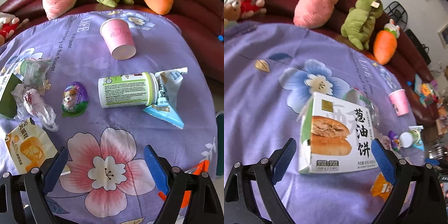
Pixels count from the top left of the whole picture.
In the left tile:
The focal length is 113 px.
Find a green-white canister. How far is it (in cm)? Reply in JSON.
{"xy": [126, 92], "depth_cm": 15.5}
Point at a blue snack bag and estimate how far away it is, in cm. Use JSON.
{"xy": [166, 97], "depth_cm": 14.4}
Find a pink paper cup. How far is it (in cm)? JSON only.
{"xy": [119, 39], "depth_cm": 17.9}
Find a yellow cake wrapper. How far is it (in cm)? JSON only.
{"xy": [29, 146], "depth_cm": 15.1}
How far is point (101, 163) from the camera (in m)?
0.174
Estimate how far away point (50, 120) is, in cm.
17.1
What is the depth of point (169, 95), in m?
0.167
